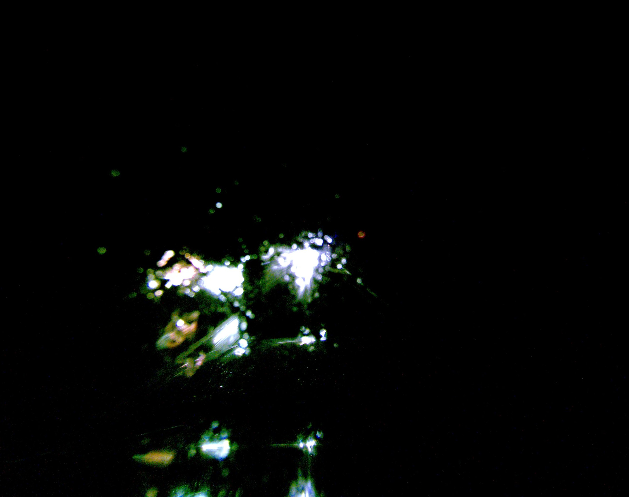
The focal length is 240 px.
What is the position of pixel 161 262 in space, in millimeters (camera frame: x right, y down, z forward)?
(-26539, 2569, 39638)

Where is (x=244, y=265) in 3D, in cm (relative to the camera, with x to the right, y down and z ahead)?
(-254, 62, 797)

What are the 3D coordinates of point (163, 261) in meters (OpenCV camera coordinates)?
(-27.90, 2.59, 42.37)

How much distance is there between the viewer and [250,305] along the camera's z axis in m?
6.74

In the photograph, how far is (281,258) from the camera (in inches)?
1385

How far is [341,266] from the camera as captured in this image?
20280 mm

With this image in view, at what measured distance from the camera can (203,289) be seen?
7.35 m

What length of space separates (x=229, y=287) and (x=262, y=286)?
2081 mm

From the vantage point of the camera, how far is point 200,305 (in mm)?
7143

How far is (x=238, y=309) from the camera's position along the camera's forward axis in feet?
19.7

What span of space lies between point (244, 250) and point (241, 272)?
1.78 meters

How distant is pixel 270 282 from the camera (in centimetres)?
1009

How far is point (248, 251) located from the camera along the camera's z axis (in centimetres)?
962

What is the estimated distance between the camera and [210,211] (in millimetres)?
53841
